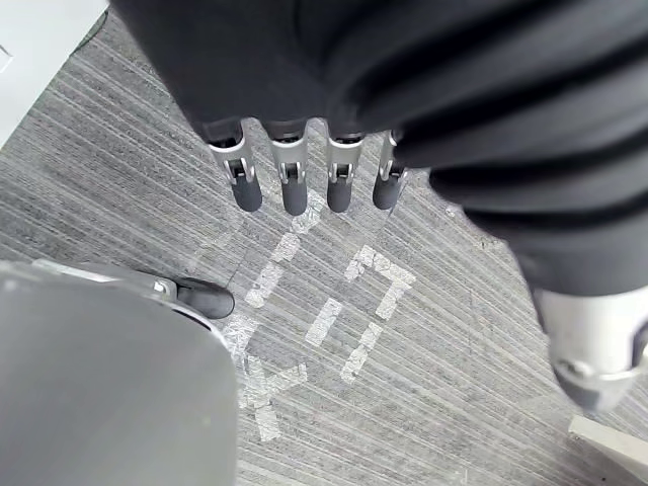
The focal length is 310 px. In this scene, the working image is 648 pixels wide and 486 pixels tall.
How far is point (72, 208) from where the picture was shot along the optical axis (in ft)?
1.711

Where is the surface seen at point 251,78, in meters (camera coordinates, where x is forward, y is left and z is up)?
(0.077, 0.020, 0.043)

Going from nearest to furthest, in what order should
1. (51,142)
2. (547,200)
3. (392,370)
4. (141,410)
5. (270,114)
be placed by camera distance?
(547,200) < (270,114) < (141,410) < (51,142) < (392,370)

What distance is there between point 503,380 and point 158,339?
0.935m

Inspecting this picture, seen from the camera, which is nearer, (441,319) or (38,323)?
(38,323)

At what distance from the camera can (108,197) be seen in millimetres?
537

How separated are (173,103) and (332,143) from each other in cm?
57.4

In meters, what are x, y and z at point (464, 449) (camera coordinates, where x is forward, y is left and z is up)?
(0.802, -0.349, -0.520)

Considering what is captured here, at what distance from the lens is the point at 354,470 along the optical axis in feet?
2.266

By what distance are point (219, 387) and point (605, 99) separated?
0.709 feet

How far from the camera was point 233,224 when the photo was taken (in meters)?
0.601

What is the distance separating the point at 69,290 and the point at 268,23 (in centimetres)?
19.7

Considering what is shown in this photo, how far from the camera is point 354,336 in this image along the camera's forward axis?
2.256 feet

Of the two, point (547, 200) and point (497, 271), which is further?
point (497, 271)

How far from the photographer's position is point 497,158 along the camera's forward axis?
62 millimetres

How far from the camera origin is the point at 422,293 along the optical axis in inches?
29.53

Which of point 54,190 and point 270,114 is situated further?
point 54,190

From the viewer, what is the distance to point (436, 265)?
765mm

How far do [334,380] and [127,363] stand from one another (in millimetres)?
579

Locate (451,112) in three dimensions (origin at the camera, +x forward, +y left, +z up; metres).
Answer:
(0.061, -0.024, 0.027)

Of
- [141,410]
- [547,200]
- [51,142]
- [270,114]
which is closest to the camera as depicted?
[547,200]

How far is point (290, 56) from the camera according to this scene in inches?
2.66

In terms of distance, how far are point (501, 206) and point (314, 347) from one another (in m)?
0.632
